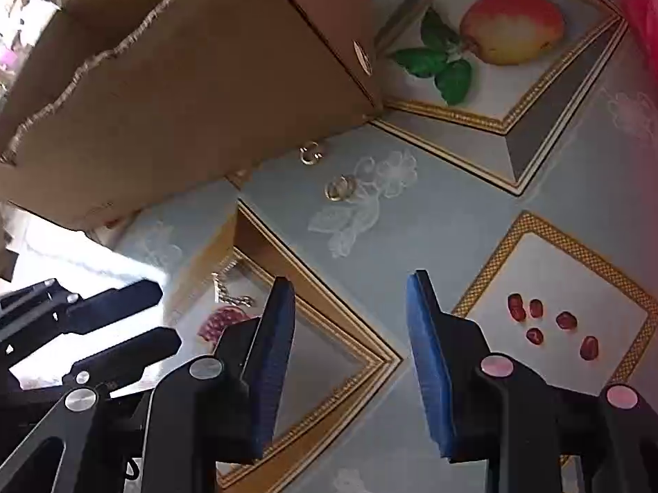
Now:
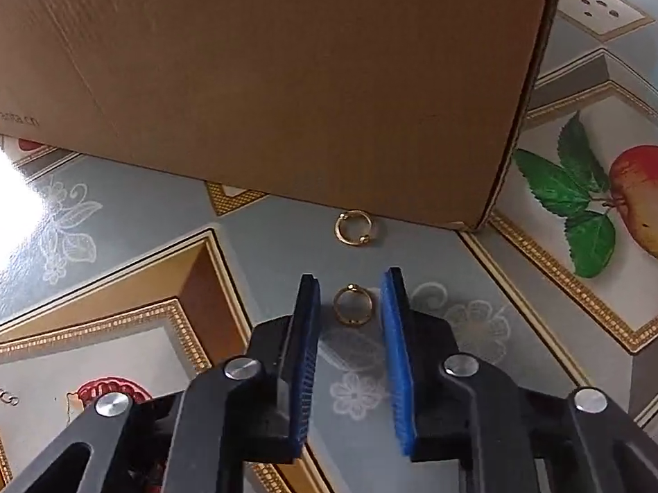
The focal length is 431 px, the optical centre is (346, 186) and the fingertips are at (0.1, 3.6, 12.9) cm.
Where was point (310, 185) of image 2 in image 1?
[278, 145]
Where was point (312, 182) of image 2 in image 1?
[278, 143]
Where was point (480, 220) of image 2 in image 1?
[376, 109]
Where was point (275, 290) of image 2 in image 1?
[282, 210]
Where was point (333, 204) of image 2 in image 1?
[296, 147]
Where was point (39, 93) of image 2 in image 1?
[107, 181]
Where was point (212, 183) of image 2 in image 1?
[230, 174]
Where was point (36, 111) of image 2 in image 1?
[110, 195]
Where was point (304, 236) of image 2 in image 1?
[288, 172]
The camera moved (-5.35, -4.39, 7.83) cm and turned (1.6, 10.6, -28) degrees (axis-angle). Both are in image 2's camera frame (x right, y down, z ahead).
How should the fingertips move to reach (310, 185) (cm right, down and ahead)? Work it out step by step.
In image 1: (278, 145)
Lens distortion: small
Corrected for the turn = (278, 145) rotated by (-1.6, -10.6, 28) degrees = (222, 107)
Shift in x = 222 - 310 = -88 px
Pixels from centre = 222 - 346 = -124 px
Depth = (focal length * move right - pixels from centre * move ahead) / shift = (431 * (-5.35) - (-124) * 7.83) / (-88) = (-2305.85 - (-970.92)) / (-88) = -1334.93 / (-88) = 15.2 cm
Right of the camera = (x - centre x) * depth / focal length = (310 - 346) * 15.2 / 431 = -1.3 cm
Down from the camera = (y - centre y) * depth / focal length = (185 - 186) * 15.2 / 431 = 0.0 cm
From the fingertips = (right, down, depth) - fingertips = (-1.3, 0.0, 15.2) - (0.1, 3.6, 12.9) = (-1.4, -3.6, 2.3) cm
Would the fingertips close on that exact spot? no
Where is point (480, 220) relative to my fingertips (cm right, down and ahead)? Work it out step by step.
In image 1: (376, 109)
Lens distortion: small
Corrected for the turn = (376, 109) rotated by (-1.6, -10.6, 28) degrees = (329, 125)
Shift in x = 329 - 480 = -151 px
Pixels from centre = 329 - 346 = -17 px
Depth = (focal length * move right - pixels from centre * move ahead) / shift = (431 * (-5.35) - (-17) * 7.83) / (-151) = (-2305.85 - (-133.11)) / (-151) = -2172.74 / (-151) = 14.4 cm
Right of the camera = (x - centre x) * depth / focal length = (480 - 346) * 14.4 / 431 = 4.5 cm
Down from the camera = (y - centre y) * depth / focal length = (220 - 186) * 14.4 / 431 = 1.1 cm
From the fingertips = (right, down, depth) - fingertips = (4.5, 1.1, 14.4) - (0.1, 3.6, 12.9) = (4.4, -2.5, 1.5) cm
Would the fingertips close on that exact spot? no
